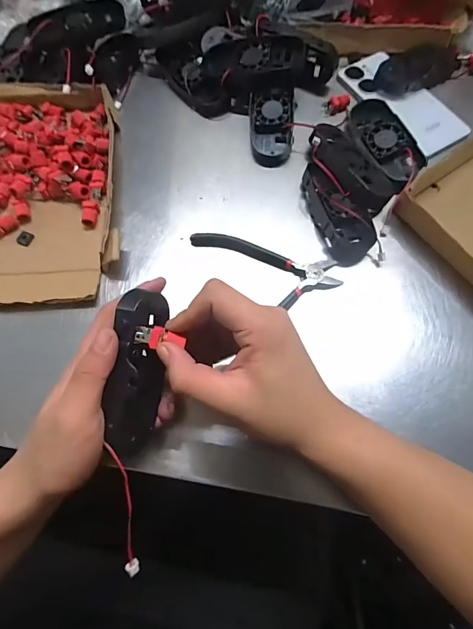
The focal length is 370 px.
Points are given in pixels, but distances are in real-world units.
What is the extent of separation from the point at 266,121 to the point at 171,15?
0.20 meters

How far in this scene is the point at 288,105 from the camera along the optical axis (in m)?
0.41

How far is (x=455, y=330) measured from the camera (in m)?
0.34

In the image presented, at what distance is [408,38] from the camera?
0.46m

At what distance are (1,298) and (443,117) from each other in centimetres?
52.2

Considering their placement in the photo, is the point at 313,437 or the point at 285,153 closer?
the point at 313,437

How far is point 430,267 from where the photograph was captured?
36.1 centimetres

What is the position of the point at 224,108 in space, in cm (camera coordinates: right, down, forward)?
(-1.5, -25.5, 44.7)

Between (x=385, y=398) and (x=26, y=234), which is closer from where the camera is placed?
(x=385, y=398)

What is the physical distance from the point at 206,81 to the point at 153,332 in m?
0.34

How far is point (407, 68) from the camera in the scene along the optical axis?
0.44 metres

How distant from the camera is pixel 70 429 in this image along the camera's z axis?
0.22 m

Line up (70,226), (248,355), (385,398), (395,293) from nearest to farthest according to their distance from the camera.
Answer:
(248,355)
(385,398)
(395,293)
(70,226)

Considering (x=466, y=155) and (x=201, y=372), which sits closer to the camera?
(x=201, y=372)

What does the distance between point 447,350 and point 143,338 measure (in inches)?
10.49

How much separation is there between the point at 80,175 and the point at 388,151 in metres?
0.33

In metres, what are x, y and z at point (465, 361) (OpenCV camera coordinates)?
(0.203, 0.041, 0.327)

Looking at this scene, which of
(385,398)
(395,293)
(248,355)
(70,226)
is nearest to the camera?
(248,355)

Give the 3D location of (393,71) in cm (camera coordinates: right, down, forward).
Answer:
(19.0, -29.5, 43.7)

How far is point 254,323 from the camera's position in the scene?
220 millimetres

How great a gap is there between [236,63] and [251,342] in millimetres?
362

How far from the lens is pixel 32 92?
420 mm

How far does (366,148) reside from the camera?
0.40m
